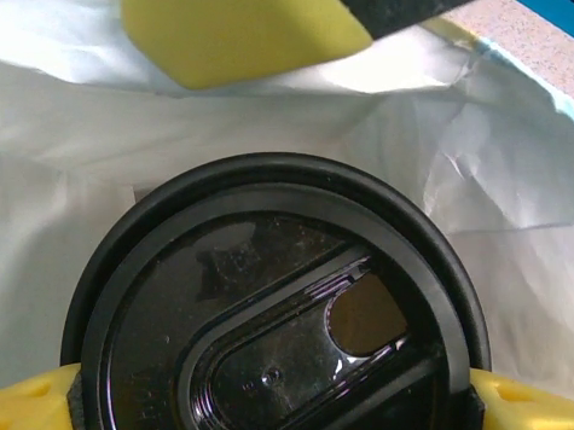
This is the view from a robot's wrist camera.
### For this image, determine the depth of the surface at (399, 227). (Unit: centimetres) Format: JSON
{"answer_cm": 9.3}

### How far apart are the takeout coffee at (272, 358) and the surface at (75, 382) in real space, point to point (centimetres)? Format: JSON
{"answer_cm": 3.5}

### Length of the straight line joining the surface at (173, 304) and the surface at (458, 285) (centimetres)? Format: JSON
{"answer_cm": 5.5}

